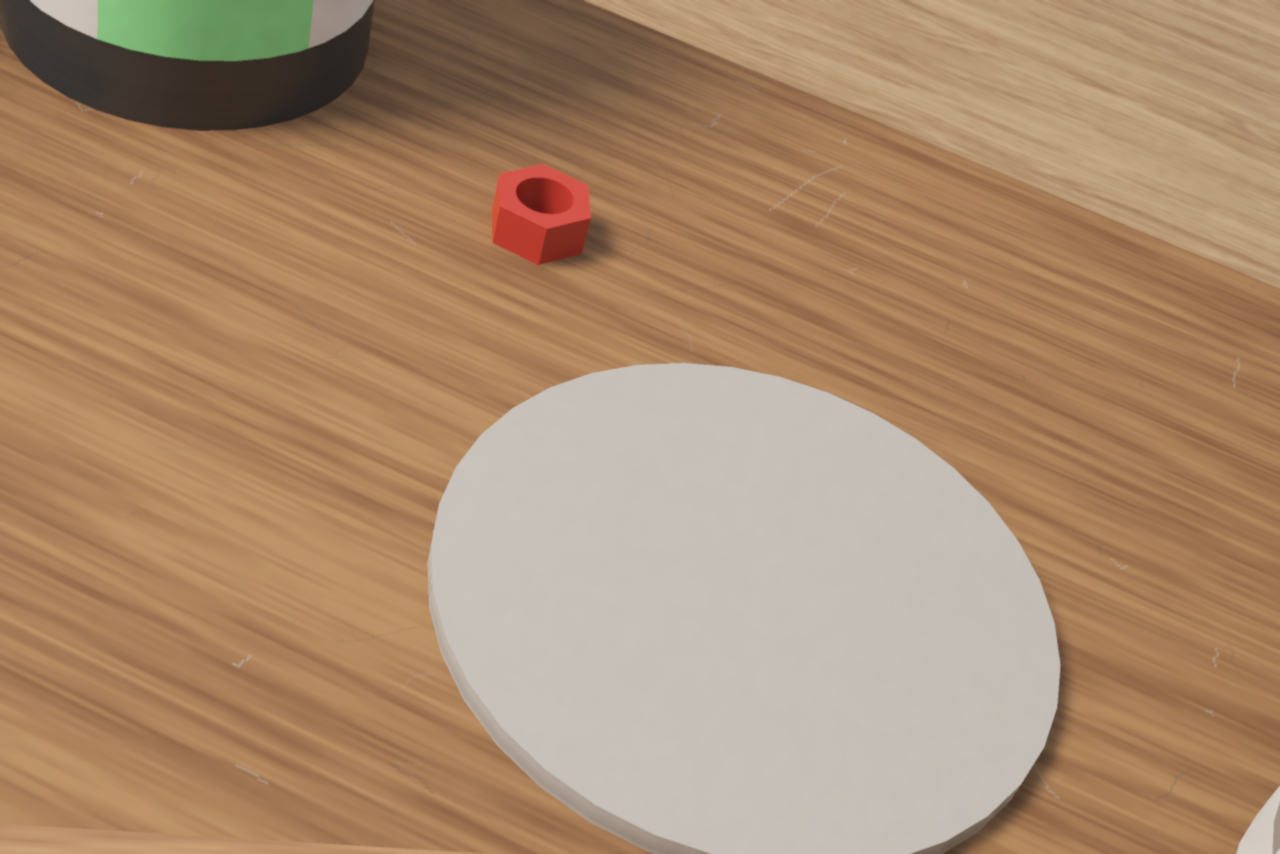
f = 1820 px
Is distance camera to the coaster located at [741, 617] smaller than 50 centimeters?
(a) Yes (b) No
(a) Yes
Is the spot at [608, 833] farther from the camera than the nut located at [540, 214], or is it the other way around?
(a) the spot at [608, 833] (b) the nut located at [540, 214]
(b) the nut located at [540, 214]
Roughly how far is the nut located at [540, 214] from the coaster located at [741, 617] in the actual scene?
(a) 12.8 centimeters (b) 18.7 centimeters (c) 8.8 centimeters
(c) 8.8 centimeters
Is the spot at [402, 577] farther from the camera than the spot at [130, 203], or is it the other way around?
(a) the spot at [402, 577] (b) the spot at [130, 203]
(b) the spot at [130, 203]
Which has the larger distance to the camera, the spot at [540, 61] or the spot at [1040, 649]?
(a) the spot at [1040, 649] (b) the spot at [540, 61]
(b) the spot at [540, 61]
